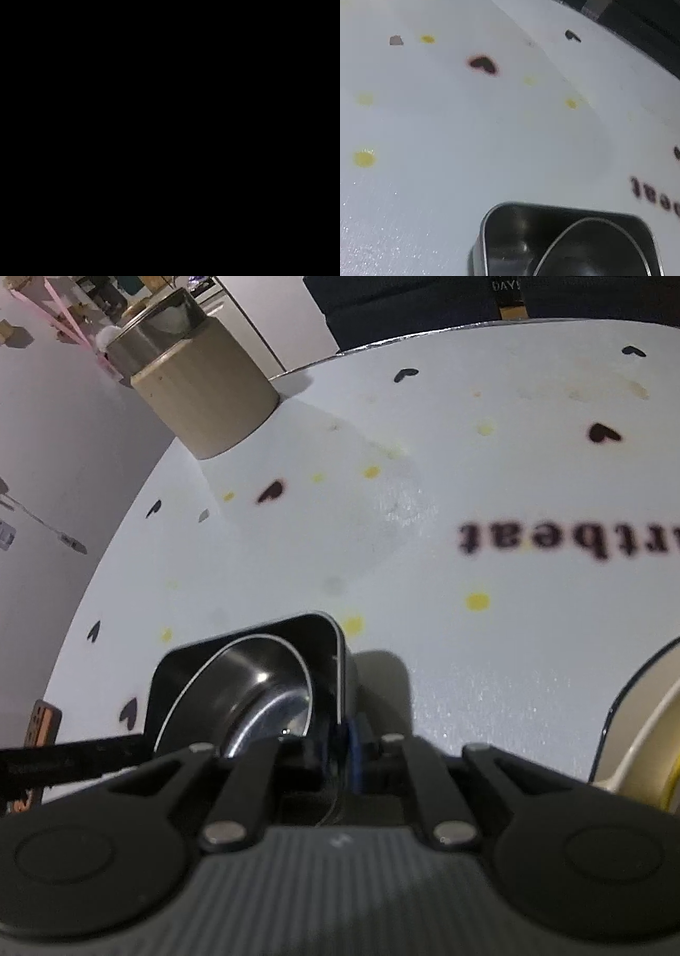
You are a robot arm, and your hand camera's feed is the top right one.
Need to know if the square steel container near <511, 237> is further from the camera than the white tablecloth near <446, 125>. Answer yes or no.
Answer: no
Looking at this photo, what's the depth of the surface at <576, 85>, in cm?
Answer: The depth is 37.9 centimeters.
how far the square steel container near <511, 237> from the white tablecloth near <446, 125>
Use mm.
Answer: It comes to 108 millimeters.
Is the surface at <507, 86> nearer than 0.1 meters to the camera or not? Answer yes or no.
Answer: no
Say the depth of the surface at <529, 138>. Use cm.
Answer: Depth: 28.5 centimeters.
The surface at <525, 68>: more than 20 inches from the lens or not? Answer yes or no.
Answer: no
